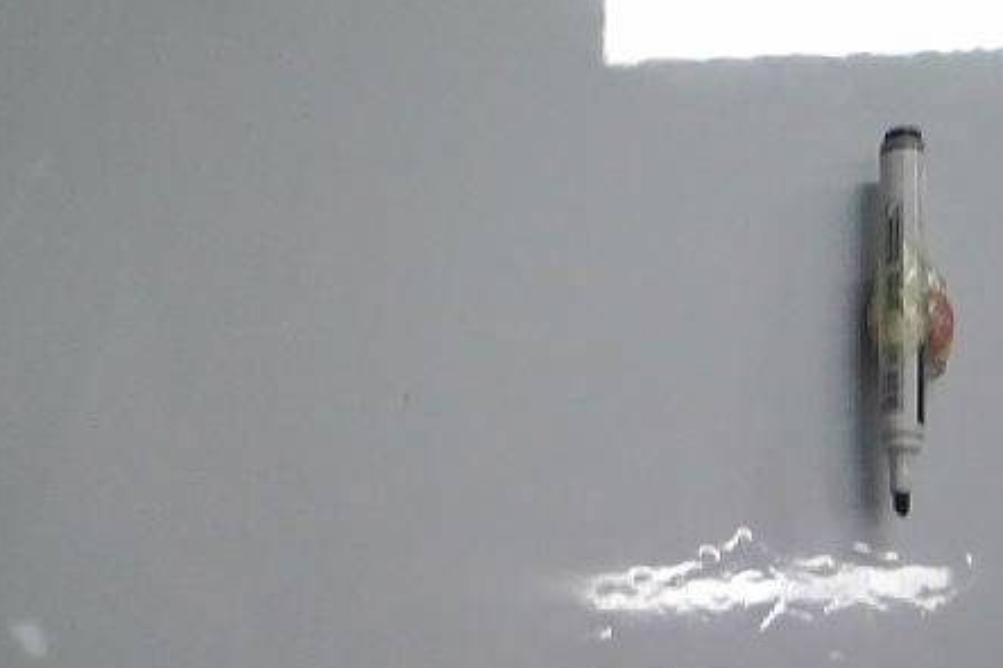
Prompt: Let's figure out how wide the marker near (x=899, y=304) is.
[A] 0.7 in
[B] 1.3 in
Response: A

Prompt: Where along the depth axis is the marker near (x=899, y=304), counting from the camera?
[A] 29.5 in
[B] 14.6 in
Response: B

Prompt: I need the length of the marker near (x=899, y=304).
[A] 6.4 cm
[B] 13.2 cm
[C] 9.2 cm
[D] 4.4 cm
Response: B

